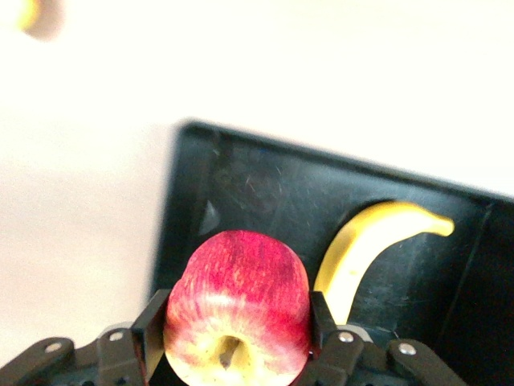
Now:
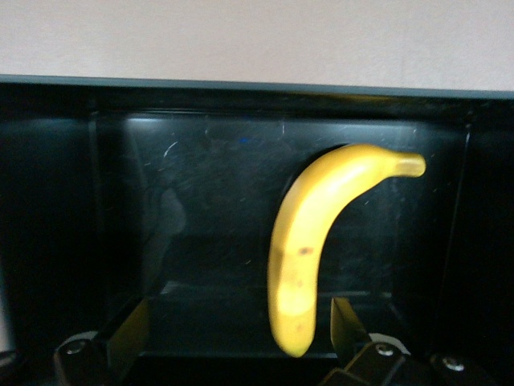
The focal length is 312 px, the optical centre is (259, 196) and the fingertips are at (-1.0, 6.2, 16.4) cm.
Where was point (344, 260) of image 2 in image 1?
[374, 286]
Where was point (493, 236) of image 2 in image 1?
[494, 292]
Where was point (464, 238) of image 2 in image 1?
[471, 289]
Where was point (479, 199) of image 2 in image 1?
[488, 263]
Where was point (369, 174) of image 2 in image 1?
[411, 227]
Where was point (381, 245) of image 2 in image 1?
[405, 281]
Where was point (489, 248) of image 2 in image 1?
[489, 300]
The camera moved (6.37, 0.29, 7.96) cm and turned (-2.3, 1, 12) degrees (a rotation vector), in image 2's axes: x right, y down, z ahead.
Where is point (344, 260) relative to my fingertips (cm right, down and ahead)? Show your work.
Match in image 1: (374, 286)
Lens distortion: small
With the camera's turn undone = (374, 286) rotated by (2.3, -1, -12) degrees = (381, 247)
Shift in x = 381 − 344 = 37 px
Pixels from centre = 381 − 259 = 122 px
Depth = (focal length × move right − pixels from centre × move ahead) / shift = (312 × 6.37 − 122 × 7.96) / 37 = (1987.44 − 971.12) / 37 = 1016.32 / 37 = 27.5 cm
Right of the camera = (x − centre x) × depth / focal length = (344 − 259) × 27.5 / 312 = 7.5 cm
Down from the camera = (y − centre y) × depth / focal length = (260 − 196) × 27.5 / 312 = 5.6 cm
Offset = (right, down, depth) − fingertips = (7.5, 5.6, 27.5) − (-1.0, 6.2, 16.4) = (8.5, -0.6, 11.1) cm
If I closed now, would that point be between the fingertips? no
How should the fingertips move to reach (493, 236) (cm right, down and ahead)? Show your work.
Match in image 1: (494, 292)
Lens distortion: small
With the camera's turn undone = (494, 292) rotated by (2.3, -1, -12) degrees = (497, 228)
Shift in y = 228 − 236 = -8 px, too small to triangulate
Depth ≈ 22.2 cm
Right of the camera ≈ 16.8 cm
Down from the camera ≈ 2.9 cm
Offset = (right, down, depth) − fingertips = (16.8, 2.9, 22.2) − (-1.0, 6.2, 16.4) = (17.8, -3.3, 5.8) cm
If I closed now, would that point be between the fingertips? no
